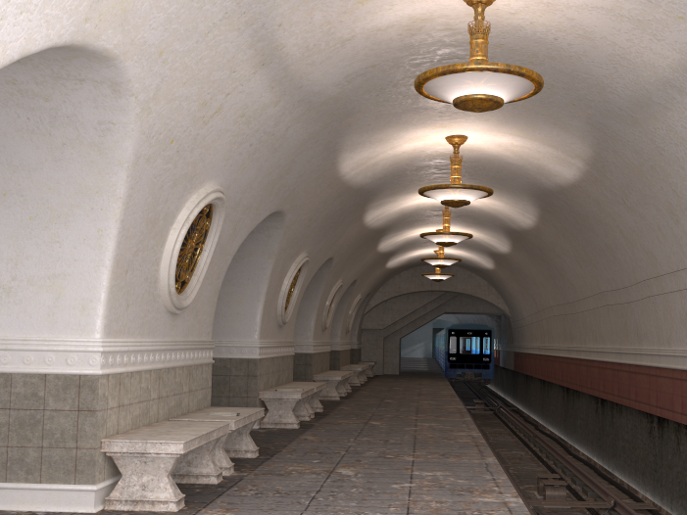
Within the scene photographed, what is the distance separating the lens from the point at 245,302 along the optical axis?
1235 centimetres

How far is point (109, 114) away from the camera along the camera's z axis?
576 centimetres

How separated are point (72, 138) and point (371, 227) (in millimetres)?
11870

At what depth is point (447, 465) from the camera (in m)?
8.77

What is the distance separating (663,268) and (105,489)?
7501mm

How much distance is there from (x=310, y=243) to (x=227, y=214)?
5.07 meters

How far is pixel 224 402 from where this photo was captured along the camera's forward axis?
40.2 feet

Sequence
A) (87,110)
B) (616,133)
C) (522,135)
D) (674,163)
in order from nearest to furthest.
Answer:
(87,110) < (674,163) < (616,133) < (522,135)

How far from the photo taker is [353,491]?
23.7 ft

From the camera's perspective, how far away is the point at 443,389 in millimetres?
23109

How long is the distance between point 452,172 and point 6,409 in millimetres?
6869

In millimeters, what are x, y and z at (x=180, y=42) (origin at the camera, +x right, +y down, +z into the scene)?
(-1029, -1364, 5617)

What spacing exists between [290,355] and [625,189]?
6902 mm

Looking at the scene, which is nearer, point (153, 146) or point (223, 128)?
point (153, 146)

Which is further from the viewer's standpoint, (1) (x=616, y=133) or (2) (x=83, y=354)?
(1) (x=616, y=133)

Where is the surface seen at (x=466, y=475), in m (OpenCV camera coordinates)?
(1.16, 2.06, 8.13)

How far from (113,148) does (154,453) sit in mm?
2190

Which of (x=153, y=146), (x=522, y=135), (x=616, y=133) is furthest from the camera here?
(x=522, y=135)

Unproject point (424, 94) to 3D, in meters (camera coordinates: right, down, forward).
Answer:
(0.65, -1.31, 6.97)

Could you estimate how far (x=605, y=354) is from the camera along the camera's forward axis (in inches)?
602

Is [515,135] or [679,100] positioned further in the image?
[515,135]

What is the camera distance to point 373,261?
2292 cm

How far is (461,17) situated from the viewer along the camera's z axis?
7.35 metres
